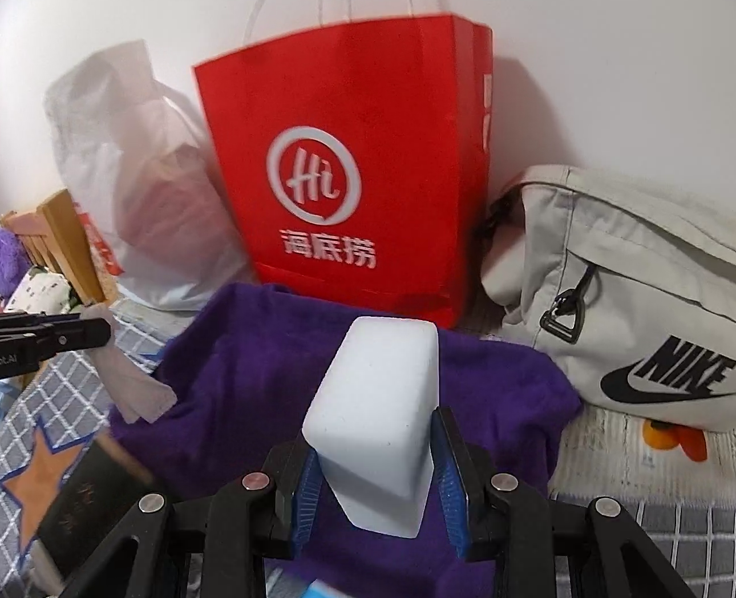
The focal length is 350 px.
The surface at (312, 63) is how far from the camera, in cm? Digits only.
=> 20.3
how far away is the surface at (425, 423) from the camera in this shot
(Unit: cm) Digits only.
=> 9.6
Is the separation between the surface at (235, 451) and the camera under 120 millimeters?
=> No.
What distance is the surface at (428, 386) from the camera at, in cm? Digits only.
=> 9.6
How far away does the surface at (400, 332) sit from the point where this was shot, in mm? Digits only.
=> 107
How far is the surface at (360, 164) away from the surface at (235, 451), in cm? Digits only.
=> 24.0
